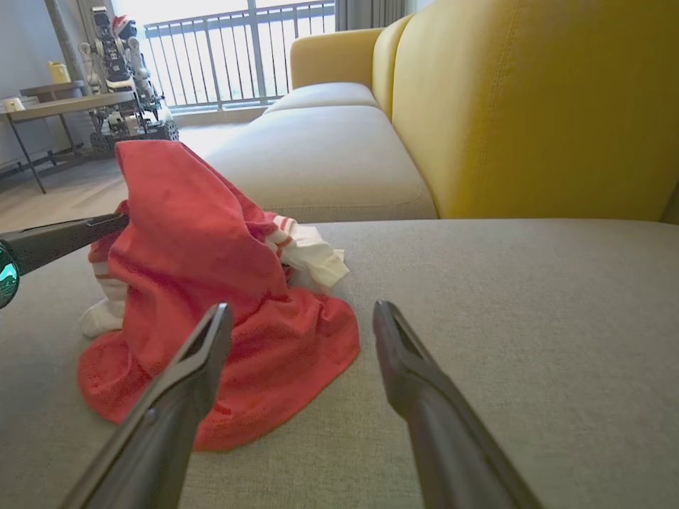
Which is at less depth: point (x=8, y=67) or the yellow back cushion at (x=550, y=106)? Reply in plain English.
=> I'd say the yellow back cushion at (x=550, y=106).
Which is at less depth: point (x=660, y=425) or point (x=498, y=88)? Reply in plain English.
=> I'd say point (x=660, y=425).
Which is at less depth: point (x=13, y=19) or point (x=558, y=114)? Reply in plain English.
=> I'd say point (x=558, y=114).
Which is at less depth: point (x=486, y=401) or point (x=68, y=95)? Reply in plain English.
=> I'd say point (x=486, y=401).
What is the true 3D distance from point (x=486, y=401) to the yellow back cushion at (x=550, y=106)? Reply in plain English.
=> About 38.7 cm.
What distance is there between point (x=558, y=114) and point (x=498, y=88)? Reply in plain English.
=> ~7.6 cm
